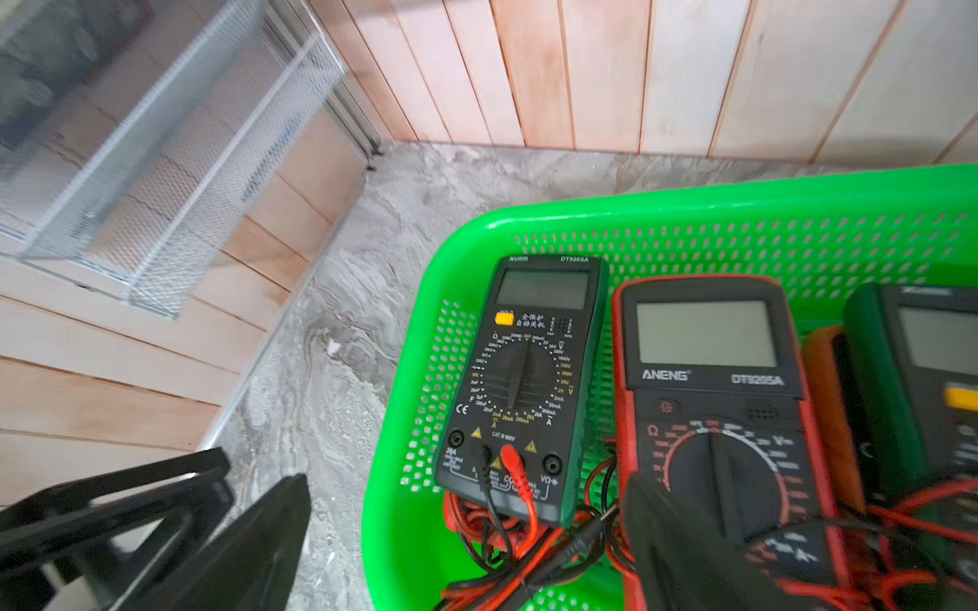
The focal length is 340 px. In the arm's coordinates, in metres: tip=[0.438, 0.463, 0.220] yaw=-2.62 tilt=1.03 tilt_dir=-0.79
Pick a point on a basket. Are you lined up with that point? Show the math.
Basket: pixel (830, 234)
Where the gripper would land if lowered straight down: (541, 501)
Gap right in the picture ≈ 0.173 m
Gap up in the picture ≈ 0.128 m
Picture right, in the arm's axes = (cos(yaw), sin(yaw)) = (cos(-2.62), sin(-2.62)) = (-0.867, -0.498)
Picture up, in the arm's axes = (-sin(yaw), cos(yaw)) = (0.498, -0.867)
Move = gap right · picture right + gap up · picture up = 0.173 · (-0.867, -0.498) + 0.128 · (0.498, -0.867) = (-0.086, -0.197) m
New position = tip + move = (0.438, 0.463) + (-0.086, -0.197) = (0.352, 0.266) m
Length of the move = √((-0.086)² + (-0.197)²) = 0.215 m
Lined up (within 0.02 m)? 0.215 ≥ 0.02, so no
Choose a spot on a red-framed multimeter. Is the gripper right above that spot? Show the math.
Red-framed multimeter: pixel (714, 416)
Where the gripper would land if lowered straight down: (541, 501)
Gap right in the picture ≈ 0.086 m
Gap up in the picture ≈ 0.036 m
Picture right, in the arm's axes = (cos(yaw), sin(yaw)) = (cos(-2.62), sin(-2.62)) = (-0.867, -0.498)
Picture up, in the arm's axes = (-sin(yaw), cos(yaw)) = (0.498, -0.867)
Move = gap right · picture right + gap up · picture up = 0.086 · (-0.867, -0.498) + 0.036 · (0.498, -0.867) = (-0.057, -0.074) m
New position = tip + move = (0.438, 0.463) + (-0.057, -0.074) = (0.381, 0.389) m
Length of the move = √((-0.057)² + (-0.074)²) = 0.093 m
Lined up (within 0.02 m)? 0.093 ≥ 0.02, so no
